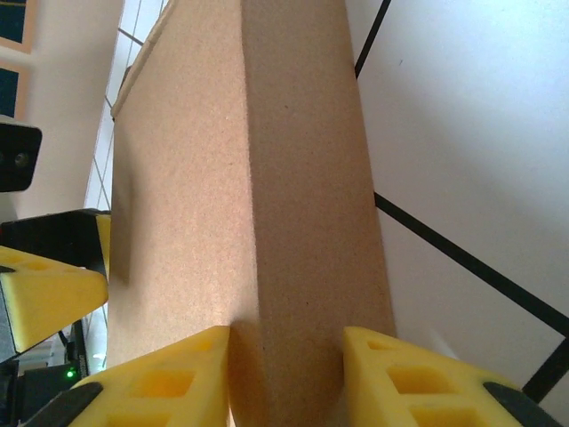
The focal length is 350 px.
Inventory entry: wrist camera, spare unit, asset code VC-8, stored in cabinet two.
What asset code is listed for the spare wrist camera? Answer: The asset code listed is VC-8.
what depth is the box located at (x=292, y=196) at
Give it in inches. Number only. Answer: 4
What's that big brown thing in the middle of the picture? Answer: It looks like a cardboard box.
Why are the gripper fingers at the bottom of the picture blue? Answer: They aren't blue; those gripper fingers are yellow.
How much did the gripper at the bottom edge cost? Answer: Can't tell from the photo.
